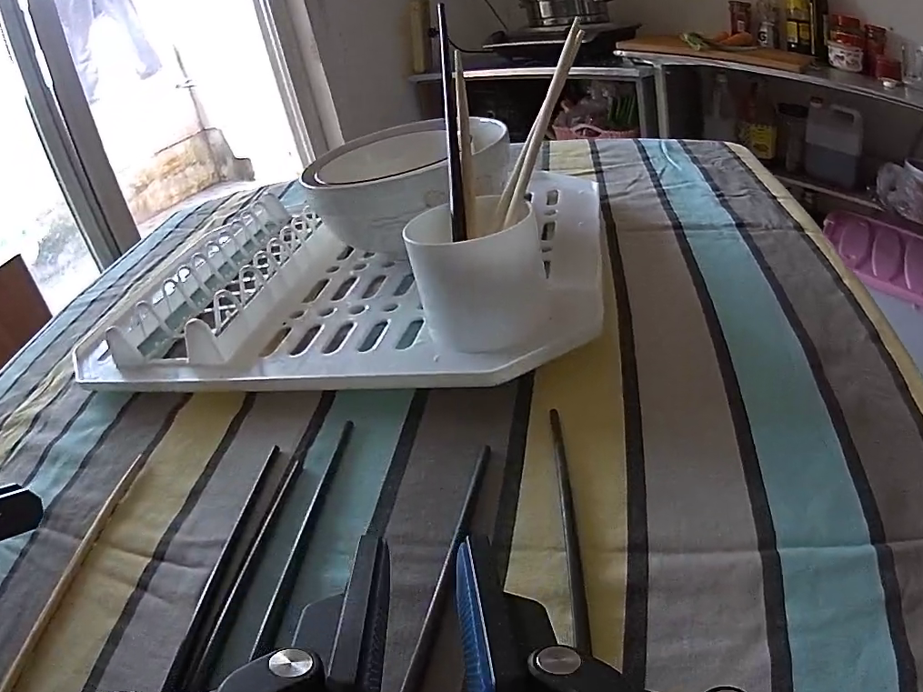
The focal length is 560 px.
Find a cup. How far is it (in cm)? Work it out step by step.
Location: (485, 294)
Edge pixels: (417, 286), (543, 268)
Span in pixels = sqrt((543 - 417)^2 + (286 - 268)^2) = 127 px
Real span ≈ 6.3 cm
Depth = focal length * real span / span in pixels = 560 * 6.3 / 127 = 27.8 cm
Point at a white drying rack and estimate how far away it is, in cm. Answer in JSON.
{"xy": [267, 302], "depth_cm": 37.8}
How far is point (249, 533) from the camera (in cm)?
23.8
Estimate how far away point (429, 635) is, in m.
0.186
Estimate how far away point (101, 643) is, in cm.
20.4
